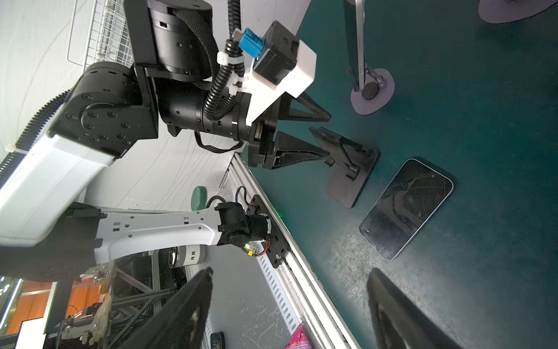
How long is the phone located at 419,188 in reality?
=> 145 mm.
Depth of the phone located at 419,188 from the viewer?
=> 293 mm.
